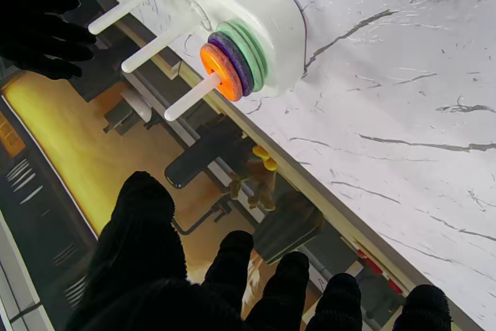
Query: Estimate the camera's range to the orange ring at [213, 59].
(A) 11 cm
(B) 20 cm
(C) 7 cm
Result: (B)
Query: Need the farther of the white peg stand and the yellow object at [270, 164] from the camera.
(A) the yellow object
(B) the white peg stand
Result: (A)
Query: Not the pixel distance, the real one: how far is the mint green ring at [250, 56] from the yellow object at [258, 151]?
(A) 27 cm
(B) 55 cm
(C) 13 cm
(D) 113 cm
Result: (B)
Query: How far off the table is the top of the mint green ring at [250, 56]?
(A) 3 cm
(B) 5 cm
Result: (B)
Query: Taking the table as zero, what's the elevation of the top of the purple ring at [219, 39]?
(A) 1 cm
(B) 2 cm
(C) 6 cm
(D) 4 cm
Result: (C)
